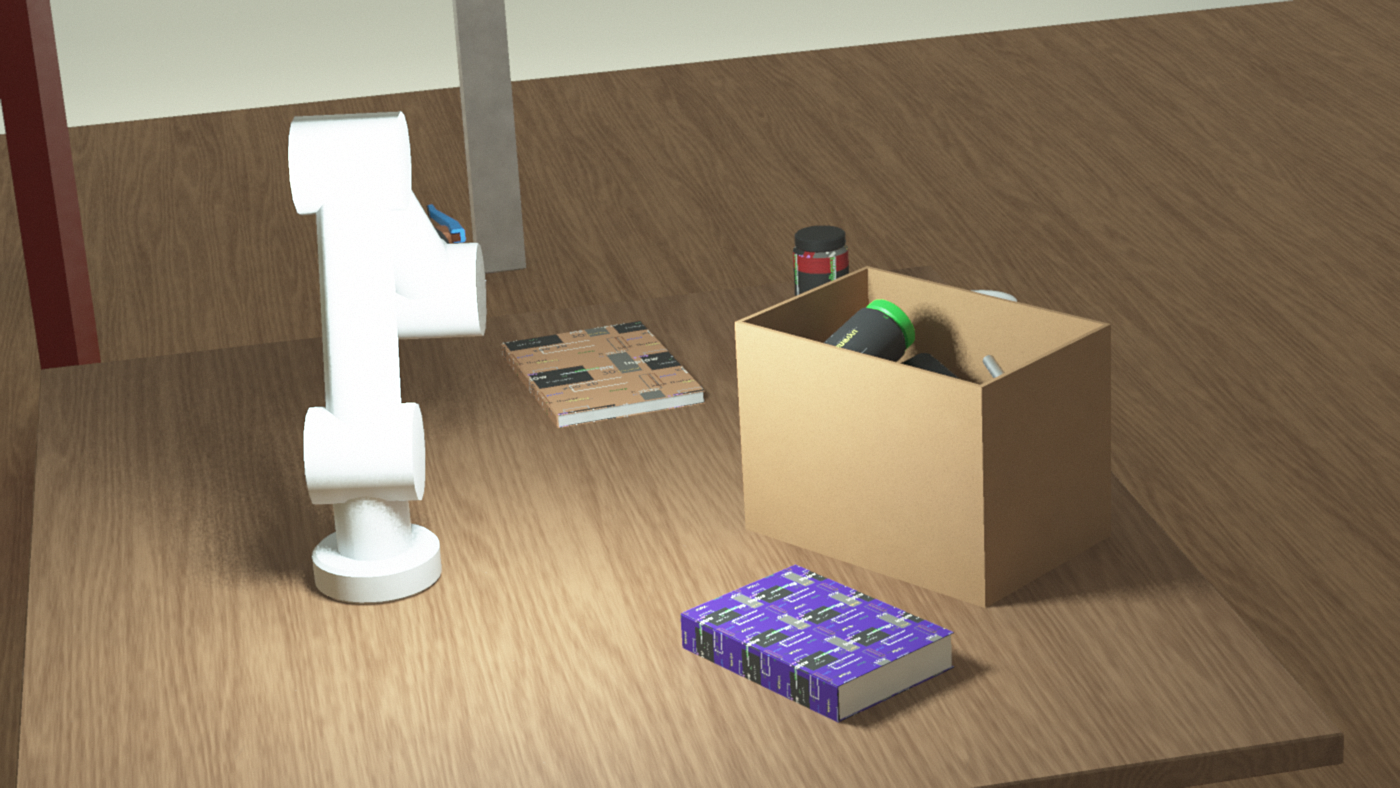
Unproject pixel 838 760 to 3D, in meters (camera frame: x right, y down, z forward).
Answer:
(0.116, 0.307, 2.340)

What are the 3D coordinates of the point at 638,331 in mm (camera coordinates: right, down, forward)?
(-72, -74, 3293)

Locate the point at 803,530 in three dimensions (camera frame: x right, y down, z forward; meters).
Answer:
(0.101, 0.133, 2.730)

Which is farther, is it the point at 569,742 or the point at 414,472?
the point at 414,472

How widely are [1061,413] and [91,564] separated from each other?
0.97 meters

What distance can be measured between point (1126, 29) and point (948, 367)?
4.86 meters

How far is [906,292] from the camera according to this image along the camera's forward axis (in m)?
2.81

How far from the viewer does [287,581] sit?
2.73m

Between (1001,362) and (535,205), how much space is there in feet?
11.94

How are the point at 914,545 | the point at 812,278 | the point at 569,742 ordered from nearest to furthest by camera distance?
the point at 569,742 → the point at 914,545 → the point at 812,278

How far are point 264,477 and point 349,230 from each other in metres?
0.44

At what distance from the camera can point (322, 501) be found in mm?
2662

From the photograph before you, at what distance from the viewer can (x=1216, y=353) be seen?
5.22 metres

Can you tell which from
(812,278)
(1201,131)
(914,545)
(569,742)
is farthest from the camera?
(1201,131)

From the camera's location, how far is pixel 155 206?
6456mm

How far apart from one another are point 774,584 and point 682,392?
0.56 m

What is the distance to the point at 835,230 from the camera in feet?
10.63

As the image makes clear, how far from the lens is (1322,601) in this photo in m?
4.23

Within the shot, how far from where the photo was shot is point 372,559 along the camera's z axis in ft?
8.79

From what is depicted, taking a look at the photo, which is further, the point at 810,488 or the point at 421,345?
the point at 421,345

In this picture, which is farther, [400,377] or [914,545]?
[400,377]

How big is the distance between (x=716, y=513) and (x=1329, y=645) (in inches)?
62.17

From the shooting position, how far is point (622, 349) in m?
3.24
